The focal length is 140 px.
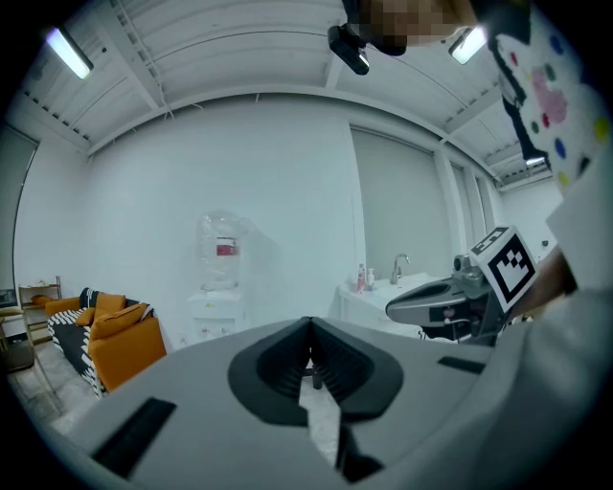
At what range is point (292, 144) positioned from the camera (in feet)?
3.686

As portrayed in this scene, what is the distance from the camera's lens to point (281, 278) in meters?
1.014

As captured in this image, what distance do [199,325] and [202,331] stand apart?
1.41 inches

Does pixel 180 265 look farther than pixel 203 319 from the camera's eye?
Yes

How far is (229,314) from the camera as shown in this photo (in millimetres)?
647

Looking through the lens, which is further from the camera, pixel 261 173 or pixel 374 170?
pixel 374 170

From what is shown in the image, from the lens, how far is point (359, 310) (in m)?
0.833

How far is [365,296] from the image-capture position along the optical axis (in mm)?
851

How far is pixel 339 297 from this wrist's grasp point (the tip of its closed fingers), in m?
1.047

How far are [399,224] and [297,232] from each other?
1.039 meters

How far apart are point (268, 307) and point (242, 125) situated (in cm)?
163.2

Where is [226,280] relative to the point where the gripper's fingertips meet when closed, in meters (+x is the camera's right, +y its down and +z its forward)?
(-0.458, 0.159, 0.640)

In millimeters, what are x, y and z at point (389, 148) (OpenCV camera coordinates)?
(1008, -1146, 1406)

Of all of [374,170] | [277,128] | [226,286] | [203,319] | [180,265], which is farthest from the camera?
[374,170]

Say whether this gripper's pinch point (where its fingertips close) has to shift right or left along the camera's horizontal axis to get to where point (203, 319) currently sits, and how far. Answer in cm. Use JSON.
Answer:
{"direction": "left", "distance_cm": 54.2}

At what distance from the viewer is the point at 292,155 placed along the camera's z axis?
111.1 centimetres

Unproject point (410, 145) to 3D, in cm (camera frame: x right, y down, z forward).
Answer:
(144.5, -135.3, 149.9)

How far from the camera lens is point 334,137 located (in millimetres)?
1191

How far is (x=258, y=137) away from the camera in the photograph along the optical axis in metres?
1.090

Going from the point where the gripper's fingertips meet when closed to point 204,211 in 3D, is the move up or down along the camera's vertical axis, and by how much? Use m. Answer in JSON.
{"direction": "up", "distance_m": 0.303}

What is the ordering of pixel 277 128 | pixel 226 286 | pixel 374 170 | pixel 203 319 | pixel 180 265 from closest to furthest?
pixel 203 319, pixel 226 286, pixel 180 265, pixel 277 128, pixel 374 170

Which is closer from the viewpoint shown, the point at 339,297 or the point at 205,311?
the point at 205,311

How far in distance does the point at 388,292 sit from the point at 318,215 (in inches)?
29.65

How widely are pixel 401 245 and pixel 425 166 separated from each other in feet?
4.348

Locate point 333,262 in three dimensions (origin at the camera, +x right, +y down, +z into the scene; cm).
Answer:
(21.5, 14.4, 107.9)

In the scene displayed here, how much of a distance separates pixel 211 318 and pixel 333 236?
959mm

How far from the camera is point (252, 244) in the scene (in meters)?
1.005
